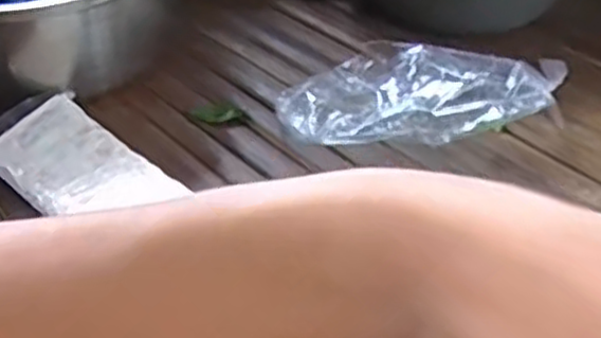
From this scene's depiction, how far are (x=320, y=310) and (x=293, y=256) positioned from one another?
14 mm

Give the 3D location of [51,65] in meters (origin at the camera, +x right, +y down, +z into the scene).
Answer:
(-0.194, -0.081, 0.573)

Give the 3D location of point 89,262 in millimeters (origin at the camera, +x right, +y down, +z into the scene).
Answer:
(-47, 21, 167)

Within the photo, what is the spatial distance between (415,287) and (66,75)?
1.548 feet

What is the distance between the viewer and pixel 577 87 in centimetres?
66.8

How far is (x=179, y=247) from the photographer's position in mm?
169

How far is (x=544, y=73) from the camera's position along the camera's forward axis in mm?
609

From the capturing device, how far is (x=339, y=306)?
173mm

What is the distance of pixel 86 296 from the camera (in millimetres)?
168

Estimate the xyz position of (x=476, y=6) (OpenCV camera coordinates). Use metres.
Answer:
(0.156, -0.149, 0.741)

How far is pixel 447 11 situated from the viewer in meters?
0.75

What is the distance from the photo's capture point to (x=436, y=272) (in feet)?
0.54

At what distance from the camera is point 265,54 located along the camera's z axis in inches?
27.27

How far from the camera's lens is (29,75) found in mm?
586
